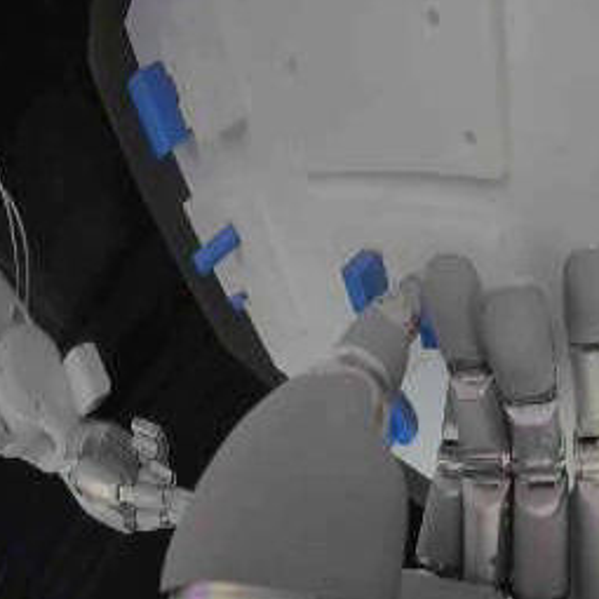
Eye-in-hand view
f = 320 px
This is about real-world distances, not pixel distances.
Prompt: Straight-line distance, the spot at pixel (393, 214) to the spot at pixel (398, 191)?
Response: about 0.4 in

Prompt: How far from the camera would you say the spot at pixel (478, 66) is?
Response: about 3.3 in

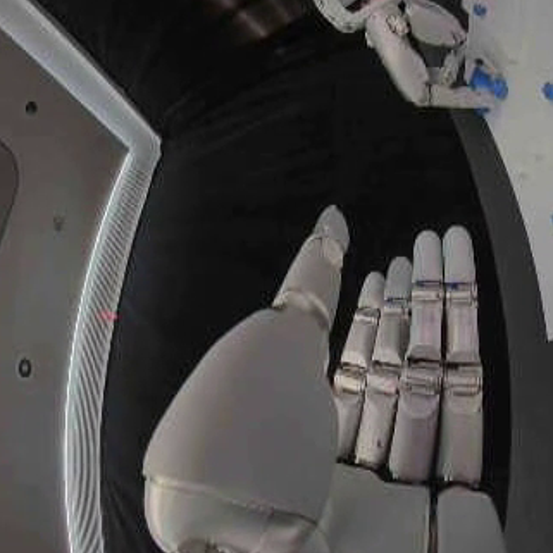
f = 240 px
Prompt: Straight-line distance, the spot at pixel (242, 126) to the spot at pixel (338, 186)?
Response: about 30.8 in

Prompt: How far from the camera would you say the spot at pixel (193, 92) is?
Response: about 62.9 in

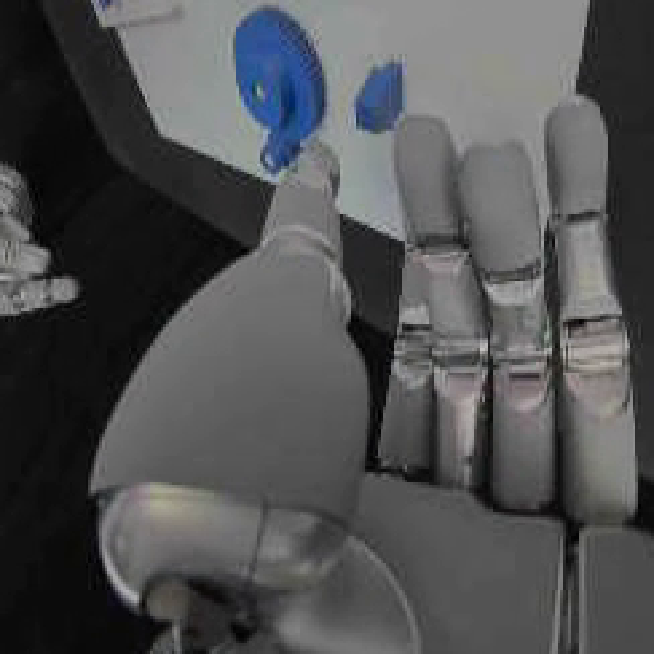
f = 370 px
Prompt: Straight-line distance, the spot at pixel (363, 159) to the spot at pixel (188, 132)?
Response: about 7.9 in

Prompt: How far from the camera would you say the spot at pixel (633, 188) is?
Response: about 4.6 in

